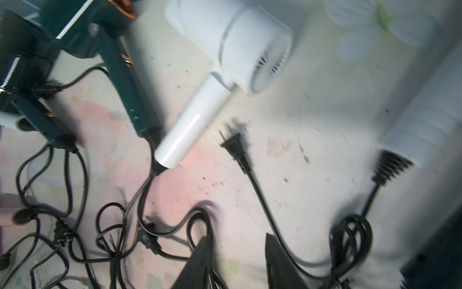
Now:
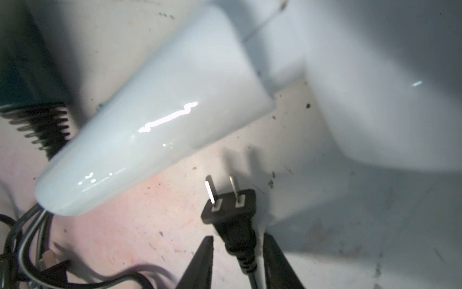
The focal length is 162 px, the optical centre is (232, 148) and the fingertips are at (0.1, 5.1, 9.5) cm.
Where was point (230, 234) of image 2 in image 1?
[232, 150]
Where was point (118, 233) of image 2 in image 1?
[182, 189]
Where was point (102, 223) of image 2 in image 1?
[174, 187]
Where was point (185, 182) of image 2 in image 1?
[211, 144]
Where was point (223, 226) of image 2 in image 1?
[229, 147]
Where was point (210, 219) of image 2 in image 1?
[223, 145]
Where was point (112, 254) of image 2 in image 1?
[179, 206]
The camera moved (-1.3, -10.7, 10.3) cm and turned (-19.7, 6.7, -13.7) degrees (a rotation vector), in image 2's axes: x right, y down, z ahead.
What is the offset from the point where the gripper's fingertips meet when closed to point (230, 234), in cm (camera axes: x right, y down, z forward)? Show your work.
In image 1: (232, 150)
Lens distortion: small
Corrected for the turn = (232, 150) rotated by (19.7, -6.7, 13.7) degrees = (219, 90)
Parallax in y = 90 − 234 = -144 px
Pixels from centre = 90 − 148 = -58 px
Depth = (focal length × move down − pixels from centre × move ahead) ÷ parallax = (162 × (-10.7) − (-58) × 10.3) ÷ (-144) = (-1733.4 − (-597.4)) ÷ (-144) = -1136 ÷ (-144) = 7.9 cm
Right of the camera ≈ -0.1 cm
Down from the camera ≈ 3.9 cm
From the fingertips = (right, down, depth) − fingertips = (-0.1, 3.9, 7.9) − (0.1, 5.1, 9.5) = (-0.2, -1.2, -1.6) cm
Between the fingers? no
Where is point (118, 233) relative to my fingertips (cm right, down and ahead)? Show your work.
In image 1: (182, 189)
Lens distortion: small
Corrected for the turn = (182, 189) rotated by (19.7, -6.7, 13.7) degrees = (159, 118)
Parallax in y = 118 − 233 = -115 px
Pixels from centre = 118 − 148 = -30 px
Depth = (focal length × move down − pixels from centre × move ahead) ÷ parallax = (162 × (-10.7) − (-30) × 10.3) ÷ (-115) = (-1733.4 − (-309)) ÷ (-115) = -1424.4 ÷ (-115) = 12.4 cm
Right of the camera ≈ -8.8 cm
Down from the camera ≈ 6.0 cm
From the fingertips = (right, down, depth) − fingertips = (-8.8, 6.0, 12.4) − (0.1, 5.1, 9.5) = (-8.9, 0.9, 2.9) cm
Between the fingers? no
